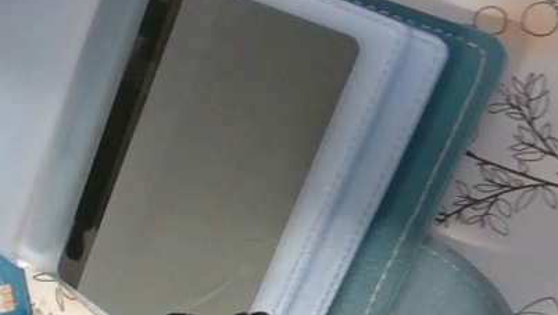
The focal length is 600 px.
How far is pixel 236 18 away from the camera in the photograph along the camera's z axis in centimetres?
13.2

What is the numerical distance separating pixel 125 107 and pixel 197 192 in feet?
0.094

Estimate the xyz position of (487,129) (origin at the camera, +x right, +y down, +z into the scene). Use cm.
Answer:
(4.2, -0.6, 12.6)

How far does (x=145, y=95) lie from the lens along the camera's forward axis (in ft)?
0.464

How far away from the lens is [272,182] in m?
0.130

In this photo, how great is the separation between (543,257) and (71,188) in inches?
4.34

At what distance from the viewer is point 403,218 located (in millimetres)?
125

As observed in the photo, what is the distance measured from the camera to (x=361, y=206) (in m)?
0.125

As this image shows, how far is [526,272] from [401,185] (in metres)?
0.030

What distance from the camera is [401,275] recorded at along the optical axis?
0.129 metres

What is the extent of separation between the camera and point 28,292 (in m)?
0.176

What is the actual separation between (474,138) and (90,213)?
0.304ft

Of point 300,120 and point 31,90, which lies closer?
point 300,120

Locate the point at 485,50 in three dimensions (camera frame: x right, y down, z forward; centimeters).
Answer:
(4.0, -2.1, 12.1)

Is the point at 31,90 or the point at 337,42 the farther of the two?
the point at 31,90

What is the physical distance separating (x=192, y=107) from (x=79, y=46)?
0.115ft

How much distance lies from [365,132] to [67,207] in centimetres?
8.1

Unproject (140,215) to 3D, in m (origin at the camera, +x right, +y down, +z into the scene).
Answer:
(-0.034, 0.014, 0.143)

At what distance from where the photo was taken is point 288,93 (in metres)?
0.128

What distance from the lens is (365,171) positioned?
0.124 m

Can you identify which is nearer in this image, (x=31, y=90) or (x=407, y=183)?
(x=407, y=183)
